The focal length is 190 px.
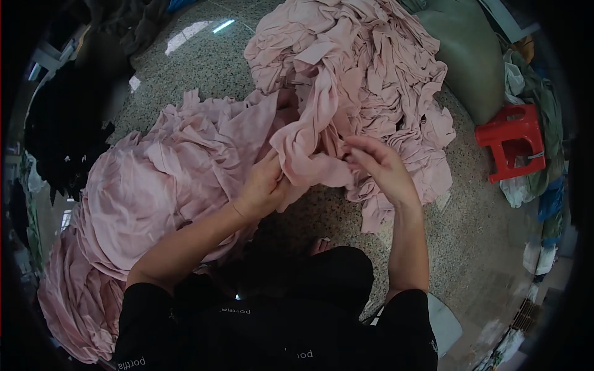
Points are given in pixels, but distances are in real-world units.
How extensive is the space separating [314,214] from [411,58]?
724 mm

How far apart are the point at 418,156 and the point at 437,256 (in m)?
0.571

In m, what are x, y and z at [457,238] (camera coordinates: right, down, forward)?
(0.891, 0.309, 0.710)

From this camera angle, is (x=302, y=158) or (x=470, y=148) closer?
(x=302, y=158)

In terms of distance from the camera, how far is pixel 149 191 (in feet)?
1.085

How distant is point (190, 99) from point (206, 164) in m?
0.431

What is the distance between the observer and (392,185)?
0.239 m

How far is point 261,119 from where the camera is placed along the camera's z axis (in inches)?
18.15

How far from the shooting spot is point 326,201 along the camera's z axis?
2.101 ft

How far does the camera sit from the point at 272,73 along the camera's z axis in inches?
18.61

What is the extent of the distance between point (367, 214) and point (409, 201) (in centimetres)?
43.5

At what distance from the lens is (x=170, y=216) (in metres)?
0.312

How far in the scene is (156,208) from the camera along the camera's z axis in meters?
0.324

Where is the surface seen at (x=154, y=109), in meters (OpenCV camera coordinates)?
(-0.583, -0.302, 0.593)

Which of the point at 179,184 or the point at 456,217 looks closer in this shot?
the point at 179,184

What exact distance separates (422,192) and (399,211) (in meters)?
0.415

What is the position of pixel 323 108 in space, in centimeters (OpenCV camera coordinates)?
(5.6, -13.7, 33.5)

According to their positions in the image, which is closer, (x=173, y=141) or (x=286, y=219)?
(x=173, y=141)

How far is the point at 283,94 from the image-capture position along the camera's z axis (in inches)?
21.71

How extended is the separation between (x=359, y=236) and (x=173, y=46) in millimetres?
1181

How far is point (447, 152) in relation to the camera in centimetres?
70.6

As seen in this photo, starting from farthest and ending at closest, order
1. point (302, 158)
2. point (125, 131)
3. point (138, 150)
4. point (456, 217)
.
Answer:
point (456, 217)
point (125, 131)
point (138, 150)
point (302, 158)

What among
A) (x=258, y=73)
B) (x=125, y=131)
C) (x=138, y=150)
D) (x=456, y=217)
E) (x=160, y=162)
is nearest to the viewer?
(x=160, y=162)
